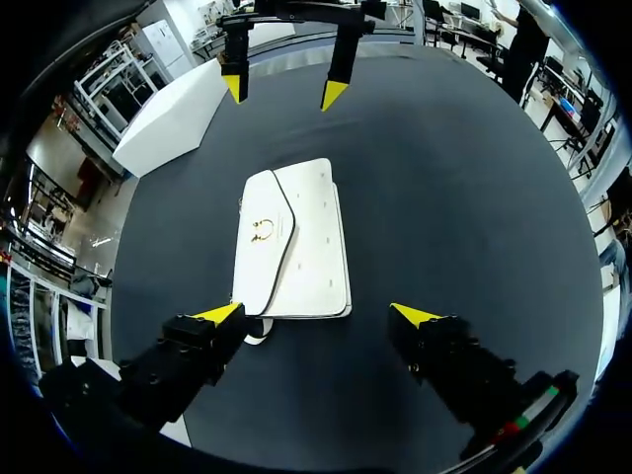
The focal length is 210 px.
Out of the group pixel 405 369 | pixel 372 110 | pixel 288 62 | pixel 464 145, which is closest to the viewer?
pixel 405 369

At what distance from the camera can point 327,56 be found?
57.9 centimetres

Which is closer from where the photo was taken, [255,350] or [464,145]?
[255,350]

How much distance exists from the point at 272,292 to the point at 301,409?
17.1cm

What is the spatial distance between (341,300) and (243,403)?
0.222 m

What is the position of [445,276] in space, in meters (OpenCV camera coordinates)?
(0.175, 0.055, 0.239)

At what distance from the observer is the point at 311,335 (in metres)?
0.245

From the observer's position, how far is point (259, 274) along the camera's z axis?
226 mm

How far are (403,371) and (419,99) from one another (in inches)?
22.02

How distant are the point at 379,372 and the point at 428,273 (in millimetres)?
144

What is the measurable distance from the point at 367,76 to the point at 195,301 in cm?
69.1

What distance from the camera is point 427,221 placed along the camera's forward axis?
27.3 cm

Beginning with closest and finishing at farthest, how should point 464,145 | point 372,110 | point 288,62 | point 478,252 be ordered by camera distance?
point 478,252 < point 464,145 < point 372,110 < point 288,62

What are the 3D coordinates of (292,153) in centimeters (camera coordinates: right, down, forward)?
(-4.3, -15.5, 37.3)

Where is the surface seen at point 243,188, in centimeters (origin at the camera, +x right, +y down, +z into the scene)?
(-13.3, -8.7, 36.3)

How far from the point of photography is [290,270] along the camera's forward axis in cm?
22.1

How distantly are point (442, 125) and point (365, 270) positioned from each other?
14.05 inches

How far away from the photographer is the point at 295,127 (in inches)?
15.94

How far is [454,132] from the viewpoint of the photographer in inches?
12.99

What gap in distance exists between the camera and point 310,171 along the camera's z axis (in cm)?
27.4

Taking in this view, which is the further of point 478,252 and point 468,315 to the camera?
point 478,252

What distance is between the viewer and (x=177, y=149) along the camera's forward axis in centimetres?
44.9
